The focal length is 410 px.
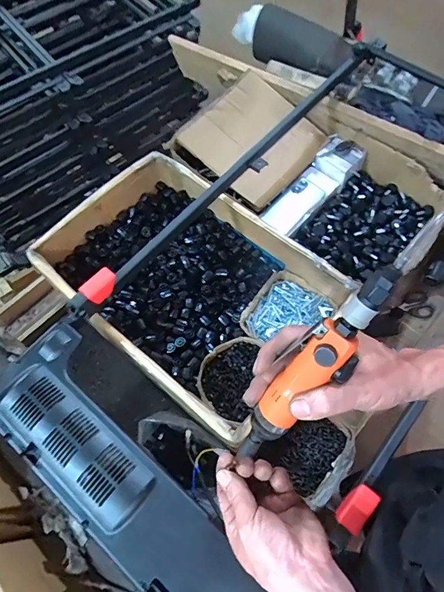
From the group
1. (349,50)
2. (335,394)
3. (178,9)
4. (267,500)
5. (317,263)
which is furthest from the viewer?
(178,9)

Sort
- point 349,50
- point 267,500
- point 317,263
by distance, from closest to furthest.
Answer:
point 267,500, point 317,263, point 349,50

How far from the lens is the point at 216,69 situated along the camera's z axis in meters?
1.057

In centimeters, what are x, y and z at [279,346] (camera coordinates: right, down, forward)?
(5.5, 4.8, 38.9)

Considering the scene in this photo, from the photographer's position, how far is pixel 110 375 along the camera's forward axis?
33.65 inches

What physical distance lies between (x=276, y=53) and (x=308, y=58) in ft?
0.378

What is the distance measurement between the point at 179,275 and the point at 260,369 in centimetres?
48.7

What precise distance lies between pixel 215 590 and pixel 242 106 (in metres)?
0.952

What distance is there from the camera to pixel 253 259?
2.803 feet

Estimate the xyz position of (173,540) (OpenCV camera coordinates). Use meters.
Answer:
(-0.059, 0.299, 0.500)

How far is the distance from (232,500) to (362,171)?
0.815m

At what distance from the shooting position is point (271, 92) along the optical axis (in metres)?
0.979

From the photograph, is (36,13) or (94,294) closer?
(94,294)

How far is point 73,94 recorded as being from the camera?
1336 mm

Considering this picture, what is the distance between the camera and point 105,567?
538 mm

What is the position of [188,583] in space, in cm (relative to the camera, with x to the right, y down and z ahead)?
(-4.0, 34.0, 48.3)

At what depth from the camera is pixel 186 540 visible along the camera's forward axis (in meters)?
0.500

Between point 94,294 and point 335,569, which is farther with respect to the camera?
point 94,294

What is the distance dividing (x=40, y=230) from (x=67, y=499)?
135.3 centimetres

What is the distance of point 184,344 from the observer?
0.783m

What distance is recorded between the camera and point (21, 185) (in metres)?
1.479

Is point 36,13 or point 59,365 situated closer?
point 59,365

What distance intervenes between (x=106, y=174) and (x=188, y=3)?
676 millimetres
